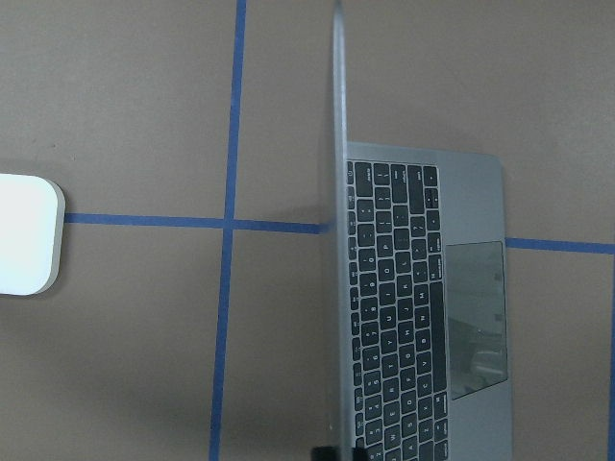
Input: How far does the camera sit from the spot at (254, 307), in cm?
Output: 44.8 cm
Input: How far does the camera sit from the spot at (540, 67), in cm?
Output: 45.4 cm
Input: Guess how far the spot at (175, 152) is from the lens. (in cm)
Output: 45.5 cm
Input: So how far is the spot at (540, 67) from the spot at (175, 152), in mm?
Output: 383 mm
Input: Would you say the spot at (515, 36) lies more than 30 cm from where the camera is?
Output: Yes
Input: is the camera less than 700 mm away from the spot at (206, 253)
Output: Yes
